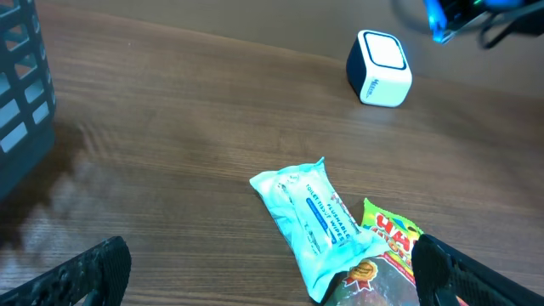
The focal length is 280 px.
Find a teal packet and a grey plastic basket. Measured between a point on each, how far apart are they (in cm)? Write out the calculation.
Teal packet: pixel (331, 243), depth ≈ 22.0 cm
Grey plastic basket: pixel (27, 94), depth ≈ 21.6 cm
Offset in the image plane ≈ 26.9 cm
Depth offset = 22.0 - 21.6 = 0.4 cm
Total distance = √(offset in the image plane² + depth offset²) = √(26.9² + 0.4²) = 26.9 cm
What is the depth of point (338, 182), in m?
0.332
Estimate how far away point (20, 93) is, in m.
0.208
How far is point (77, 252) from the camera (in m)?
0.214
